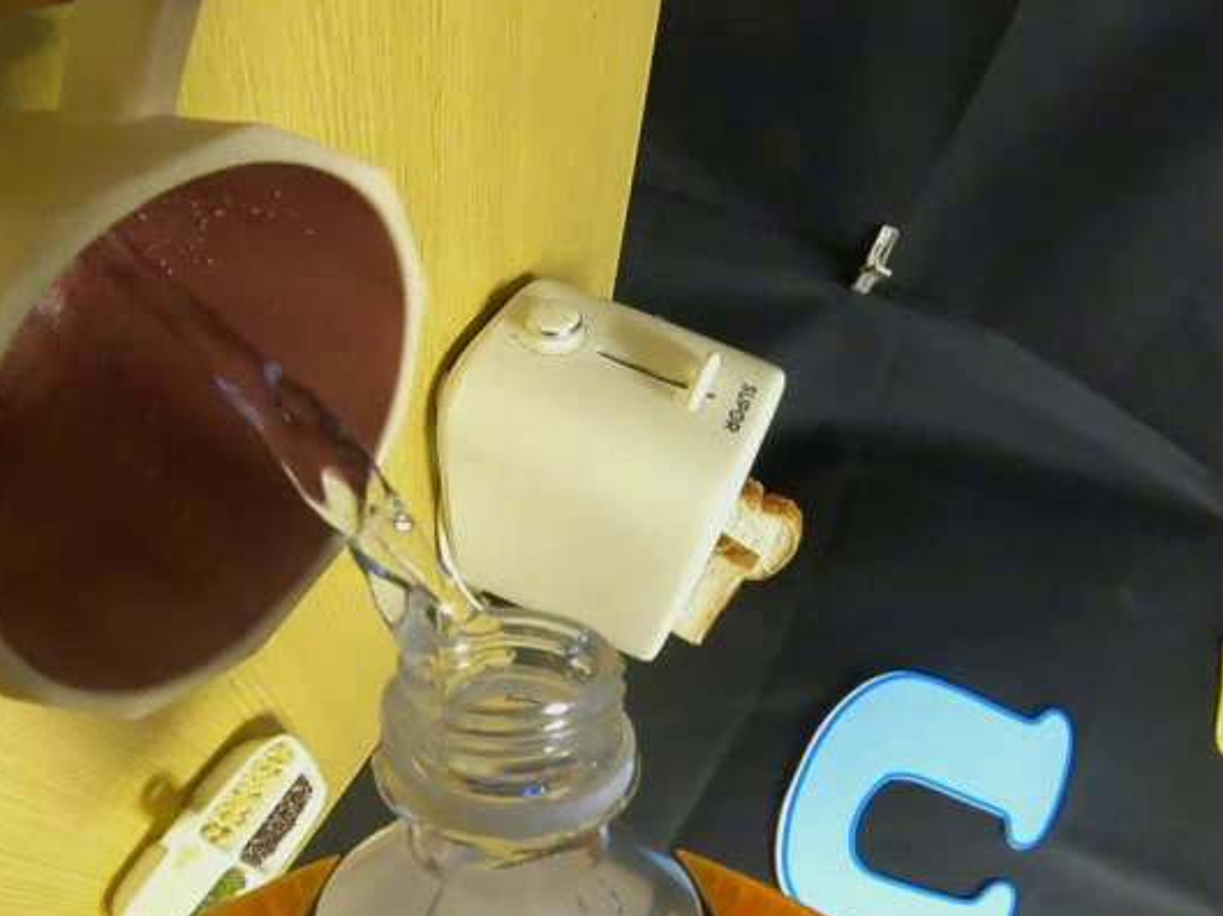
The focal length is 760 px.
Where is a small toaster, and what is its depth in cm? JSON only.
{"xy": [599, 473], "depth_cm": 36.1}
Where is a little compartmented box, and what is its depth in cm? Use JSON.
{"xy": [223, 833], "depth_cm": 33.4}
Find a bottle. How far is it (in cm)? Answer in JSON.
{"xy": [512, 887], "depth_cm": 9.8}
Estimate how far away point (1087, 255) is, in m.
0.74
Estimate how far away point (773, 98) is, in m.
0.80
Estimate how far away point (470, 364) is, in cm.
37.6
